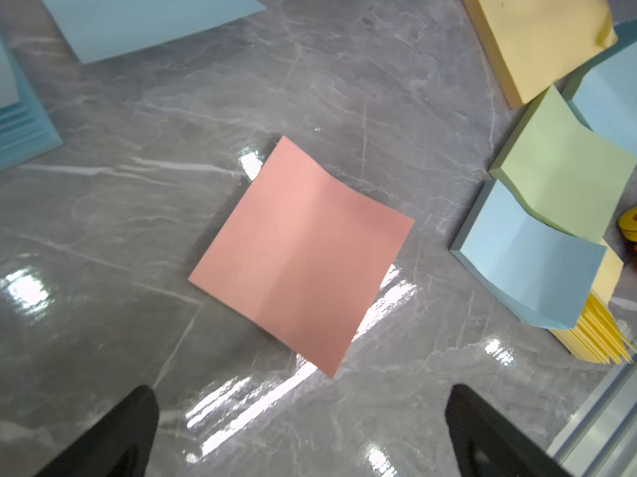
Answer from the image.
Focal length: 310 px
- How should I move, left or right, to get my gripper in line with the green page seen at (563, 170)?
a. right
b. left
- a
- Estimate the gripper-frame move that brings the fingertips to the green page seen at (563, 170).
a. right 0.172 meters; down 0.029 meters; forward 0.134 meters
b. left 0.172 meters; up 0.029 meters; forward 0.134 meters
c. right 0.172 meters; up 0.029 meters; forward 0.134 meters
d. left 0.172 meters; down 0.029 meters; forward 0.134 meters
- c
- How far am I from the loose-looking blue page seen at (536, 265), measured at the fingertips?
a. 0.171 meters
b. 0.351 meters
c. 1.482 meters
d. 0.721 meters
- a
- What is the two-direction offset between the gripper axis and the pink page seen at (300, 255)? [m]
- left 0.002 meters; up 0.011 meters
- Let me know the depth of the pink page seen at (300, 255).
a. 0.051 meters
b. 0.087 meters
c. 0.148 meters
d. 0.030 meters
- c
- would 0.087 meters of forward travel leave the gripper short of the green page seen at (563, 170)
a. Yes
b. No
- a
